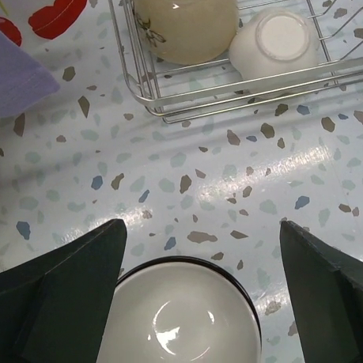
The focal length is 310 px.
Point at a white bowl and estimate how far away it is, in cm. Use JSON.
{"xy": [276, 43], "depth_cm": 29.9}
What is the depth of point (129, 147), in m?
0.343
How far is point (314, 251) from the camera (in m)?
0.100
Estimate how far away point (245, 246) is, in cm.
32.7
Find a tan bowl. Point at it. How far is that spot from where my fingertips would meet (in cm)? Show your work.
Where the fingertips would meet: pixel (202, 226), depth ~ 14.8 cm
Tan bowl: pixel (187, 20), depth ~ 29.3 cm
Forward = object depth - fingertip depth = 29.3 - 14.8 = 14.5 cm
Right of the fingertips ~ -2.2 cm
Down from the fingertips ~ -17.3 cm
Distance = sqrt(forward**2 + right**2 + down**2) = sqrt(14.5**2 + (-2.2)**2 + (-17.3)**2) = 22.7 cm
